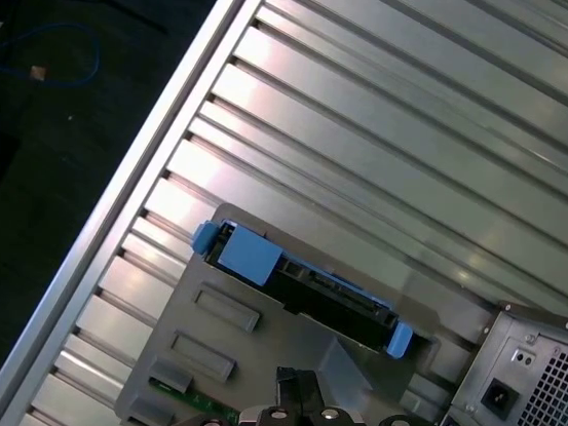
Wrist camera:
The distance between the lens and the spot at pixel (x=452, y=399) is 35.7cm.
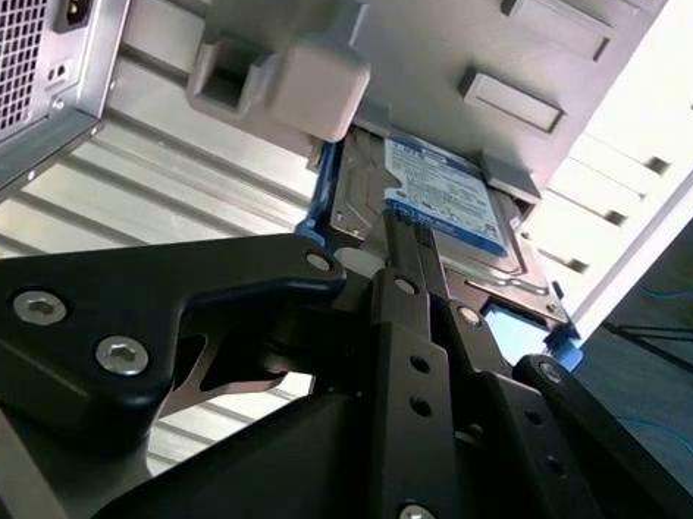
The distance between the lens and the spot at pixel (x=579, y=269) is 38.9cm.
